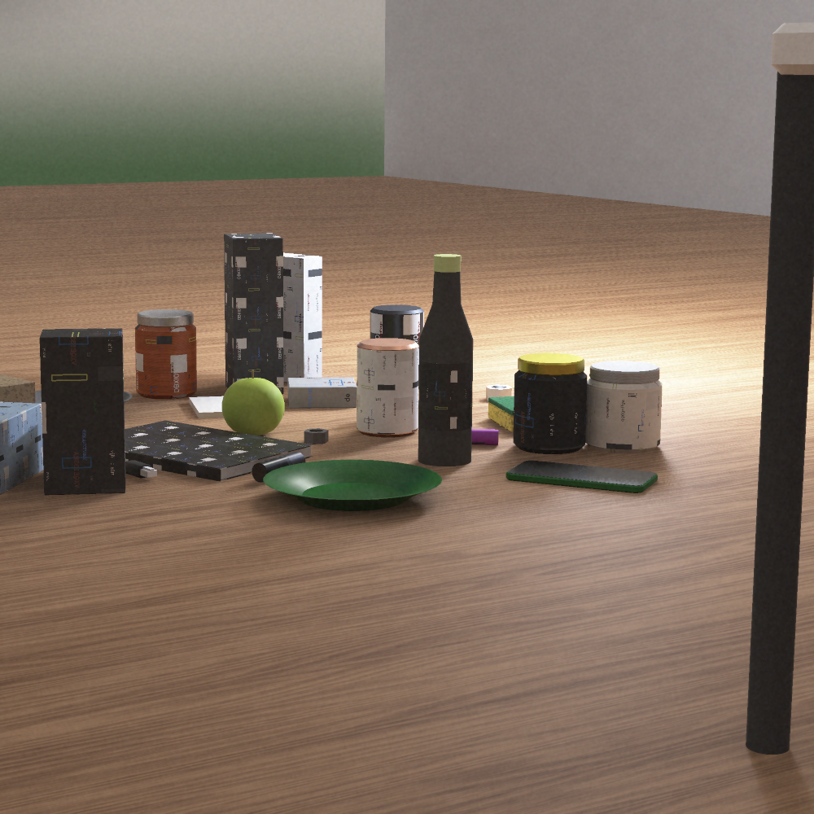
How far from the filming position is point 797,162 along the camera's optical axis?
1.073m

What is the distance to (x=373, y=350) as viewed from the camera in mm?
2100

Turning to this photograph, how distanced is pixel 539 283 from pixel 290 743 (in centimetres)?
258.3

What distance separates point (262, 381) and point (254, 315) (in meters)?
0.276

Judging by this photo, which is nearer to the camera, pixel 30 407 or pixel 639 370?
pixel 30 407

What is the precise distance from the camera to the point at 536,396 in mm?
2020

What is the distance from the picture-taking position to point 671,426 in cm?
220.3

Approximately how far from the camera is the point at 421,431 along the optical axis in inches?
77.78

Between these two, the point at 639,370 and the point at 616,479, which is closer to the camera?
the point at 616,479

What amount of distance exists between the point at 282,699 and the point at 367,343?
0.931m

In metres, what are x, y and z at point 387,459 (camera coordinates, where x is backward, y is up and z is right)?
(-2.000, -0.059, -0.022)

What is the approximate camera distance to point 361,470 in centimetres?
188.6

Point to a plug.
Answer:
(139, 469)

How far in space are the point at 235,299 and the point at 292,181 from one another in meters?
4.673

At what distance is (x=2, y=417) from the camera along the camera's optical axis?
1834 mm

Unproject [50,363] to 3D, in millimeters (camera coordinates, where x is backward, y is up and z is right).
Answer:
(-1793, 44, -359)

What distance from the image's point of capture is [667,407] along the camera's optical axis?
2.326 meters

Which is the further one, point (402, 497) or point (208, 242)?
point (208, 242)

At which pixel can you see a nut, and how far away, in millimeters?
(316, 436), 2075 millimeters
